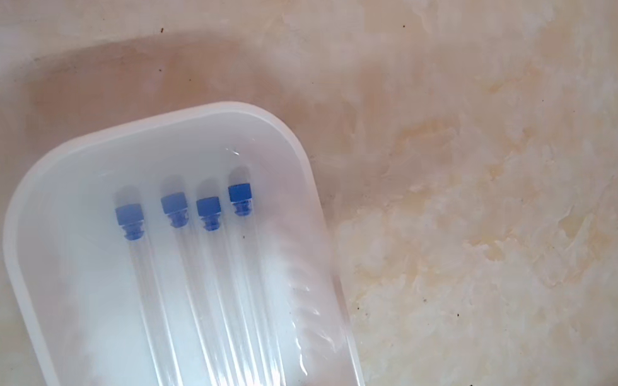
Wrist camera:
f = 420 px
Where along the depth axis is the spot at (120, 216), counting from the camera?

Approximately 10.5 inches.

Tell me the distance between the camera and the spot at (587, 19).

Approximately 18.3 inches.

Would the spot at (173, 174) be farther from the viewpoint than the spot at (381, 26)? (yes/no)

No.

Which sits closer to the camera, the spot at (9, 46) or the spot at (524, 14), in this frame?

The spot at (9, 46).

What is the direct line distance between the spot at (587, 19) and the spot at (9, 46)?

Approximately 20.8 inches.

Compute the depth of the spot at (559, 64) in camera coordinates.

Approximately 17.6 inches.

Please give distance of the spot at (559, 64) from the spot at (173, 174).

Approximately 15.8 inches.

